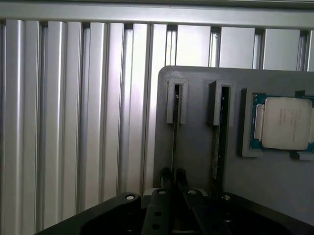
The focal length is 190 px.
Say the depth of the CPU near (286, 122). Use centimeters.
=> Its depth is about 15.3 centimeters.
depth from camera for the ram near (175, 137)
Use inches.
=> Somewhere near 6.5 inches.
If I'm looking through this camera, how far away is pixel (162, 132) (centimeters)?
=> Its depth is about 17.1 centimeters.
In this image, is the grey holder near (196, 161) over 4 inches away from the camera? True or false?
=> True.
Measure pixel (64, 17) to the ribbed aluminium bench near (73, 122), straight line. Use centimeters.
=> Somewhere around 9.9 centimeters.
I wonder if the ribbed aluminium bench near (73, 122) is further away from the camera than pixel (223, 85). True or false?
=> True.
